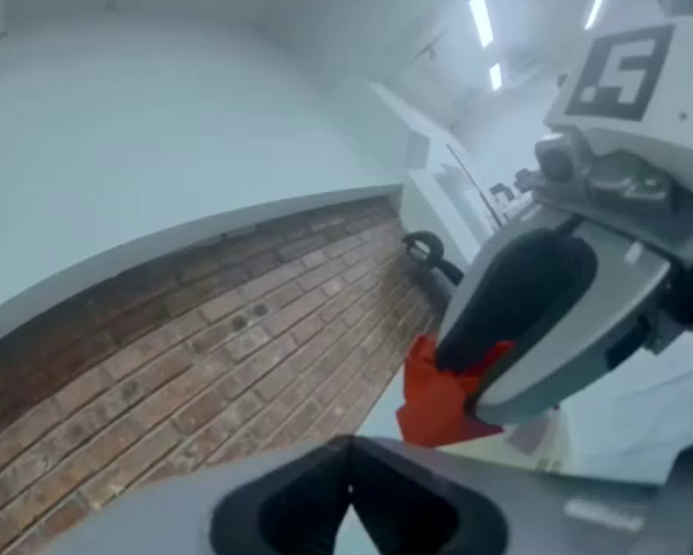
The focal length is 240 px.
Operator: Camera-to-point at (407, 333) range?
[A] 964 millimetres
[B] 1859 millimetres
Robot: [A] 964 millimetres
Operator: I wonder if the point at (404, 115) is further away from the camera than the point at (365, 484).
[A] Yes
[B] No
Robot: [A] Yes
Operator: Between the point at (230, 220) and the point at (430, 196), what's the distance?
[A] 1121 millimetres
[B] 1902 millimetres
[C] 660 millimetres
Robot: [A] 1121 millimetres
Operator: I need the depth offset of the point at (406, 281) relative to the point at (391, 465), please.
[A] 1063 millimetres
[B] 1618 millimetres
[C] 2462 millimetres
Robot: [A] 1063 millimetres
